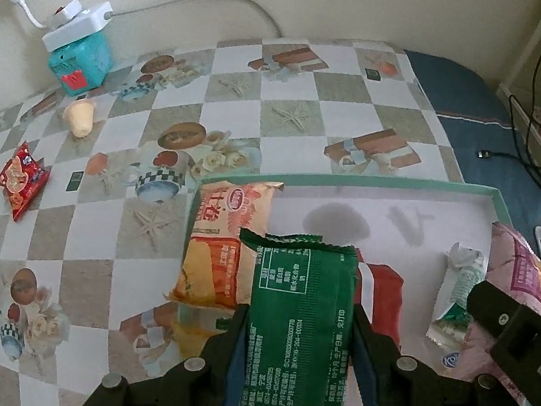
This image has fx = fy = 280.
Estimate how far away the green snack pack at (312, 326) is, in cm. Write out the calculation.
Actual size ≈ 3.8 cm
Edge pixels: (249, 324), (351, 328)
Size in the image = √((351 − 249)² + (328 − 324)²) = 102 px
Depth = focal length × actual size / size in the image = 280 × 3.8 / 102 = 10.4 cm
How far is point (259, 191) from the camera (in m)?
0.181
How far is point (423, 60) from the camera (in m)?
0.364
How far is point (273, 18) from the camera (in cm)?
31.9
